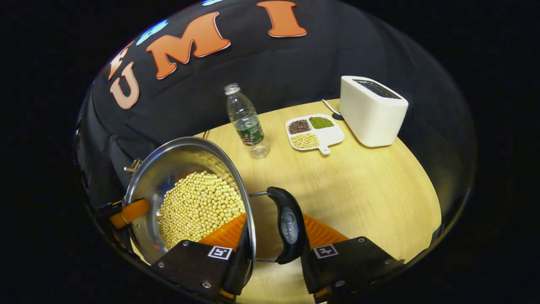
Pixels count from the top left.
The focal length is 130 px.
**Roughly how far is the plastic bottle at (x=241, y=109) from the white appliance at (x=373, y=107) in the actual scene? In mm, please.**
285 millimetres

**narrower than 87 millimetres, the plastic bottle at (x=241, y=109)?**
yes

